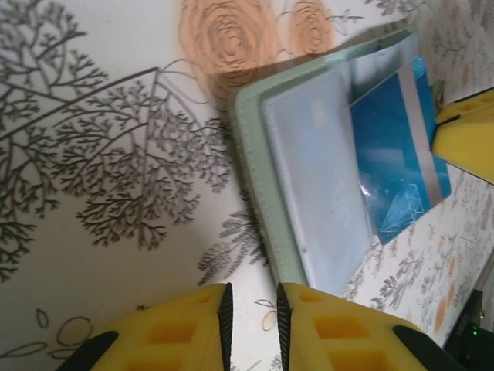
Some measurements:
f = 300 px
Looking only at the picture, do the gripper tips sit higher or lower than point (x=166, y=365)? higher
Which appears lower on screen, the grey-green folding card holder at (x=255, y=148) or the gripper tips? the gripper tips
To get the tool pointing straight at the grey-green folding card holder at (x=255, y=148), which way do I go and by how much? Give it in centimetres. 0.0 cm to the left, 3.9 cm up
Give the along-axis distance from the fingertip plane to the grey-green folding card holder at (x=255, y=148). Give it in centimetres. 2.7 cm
